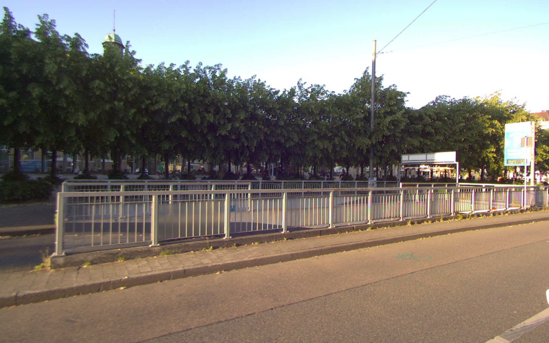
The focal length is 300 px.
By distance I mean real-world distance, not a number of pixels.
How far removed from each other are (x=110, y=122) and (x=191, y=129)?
163 inches

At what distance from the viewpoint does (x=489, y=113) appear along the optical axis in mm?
24997

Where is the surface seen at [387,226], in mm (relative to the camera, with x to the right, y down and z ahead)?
(3023, 1425, 8016)

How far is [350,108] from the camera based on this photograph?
69.5 feet

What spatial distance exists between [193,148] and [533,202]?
17795 mm

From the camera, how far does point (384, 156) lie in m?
21.9

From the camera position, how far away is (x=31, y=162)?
51.4 m

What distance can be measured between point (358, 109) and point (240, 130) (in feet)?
33.4

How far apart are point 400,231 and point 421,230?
776 millimetres

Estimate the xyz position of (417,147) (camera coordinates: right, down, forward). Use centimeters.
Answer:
(1085, -176, 2274)

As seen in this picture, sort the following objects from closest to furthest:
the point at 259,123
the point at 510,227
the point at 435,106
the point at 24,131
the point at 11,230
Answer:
the point at 11,230 < the point at 510,227 < the point at 24,131 < the point at 259,123 < the point at 435,106

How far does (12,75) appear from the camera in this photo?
460 inches

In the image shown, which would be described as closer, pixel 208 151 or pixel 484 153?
pixel 208 151

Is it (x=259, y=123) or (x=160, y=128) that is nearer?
(x=160, y=128)

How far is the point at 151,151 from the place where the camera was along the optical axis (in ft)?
56.8

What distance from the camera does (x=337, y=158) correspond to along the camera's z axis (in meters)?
21.8

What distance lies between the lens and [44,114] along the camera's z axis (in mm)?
13693

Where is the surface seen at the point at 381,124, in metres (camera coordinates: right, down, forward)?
(7.43, -3.16, 20.90)

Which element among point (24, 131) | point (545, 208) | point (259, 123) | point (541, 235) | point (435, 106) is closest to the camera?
point (541, 235)

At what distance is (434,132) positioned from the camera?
2322 cm

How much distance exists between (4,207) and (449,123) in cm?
2724

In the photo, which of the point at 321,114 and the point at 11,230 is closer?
the point at 11,230

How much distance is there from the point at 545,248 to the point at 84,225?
1085 centimetres
